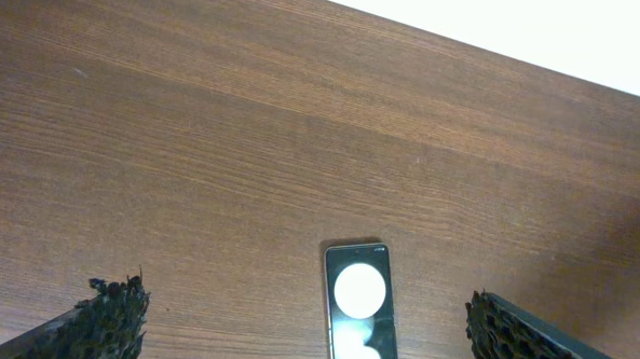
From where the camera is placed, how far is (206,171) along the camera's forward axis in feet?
1.194

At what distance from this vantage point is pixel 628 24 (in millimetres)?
380

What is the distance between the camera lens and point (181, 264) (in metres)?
0.344

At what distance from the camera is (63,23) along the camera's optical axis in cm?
35.8

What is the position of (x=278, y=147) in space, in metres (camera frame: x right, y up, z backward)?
(-0.045, 0.035, -0.384)

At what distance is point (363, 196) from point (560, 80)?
0.327 metres

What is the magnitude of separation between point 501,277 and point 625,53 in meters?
0.306

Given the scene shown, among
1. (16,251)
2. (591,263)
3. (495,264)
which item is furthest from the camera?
(591,263)

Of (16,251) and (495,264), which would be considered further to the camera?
(495,264)

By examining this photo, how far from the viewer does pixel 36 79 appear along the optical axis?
0.344 m

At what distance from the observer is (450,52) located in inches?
17.64

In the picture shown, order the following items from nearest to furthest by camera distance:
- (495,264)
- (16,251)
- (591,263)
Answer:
1. (16,251)
2. (495,264)
3. (591,263)

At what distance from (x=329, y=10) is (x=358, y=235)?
0.884ft

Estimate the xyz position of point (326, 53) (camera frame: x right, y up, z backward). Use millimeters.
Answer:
(7, 148, -413)

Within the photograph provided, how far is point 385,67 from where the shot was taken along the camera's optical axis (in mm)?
426

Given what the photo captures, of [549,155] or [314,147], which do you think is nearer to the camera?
[314,147]

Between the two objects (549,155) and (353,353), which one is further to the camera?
(549,155)

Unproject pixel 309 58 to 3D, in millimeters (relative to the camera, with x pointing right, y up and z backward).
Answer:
(-13, 140, -408)

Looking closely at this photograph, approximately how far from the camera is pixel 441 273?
398 mm

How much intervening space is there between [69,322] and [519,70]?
53.5cm

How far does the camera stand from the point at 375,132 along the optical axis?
410 mm

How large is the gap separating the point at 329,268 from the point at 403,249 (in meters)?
0.088

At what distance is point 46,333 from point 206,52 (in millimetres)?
370
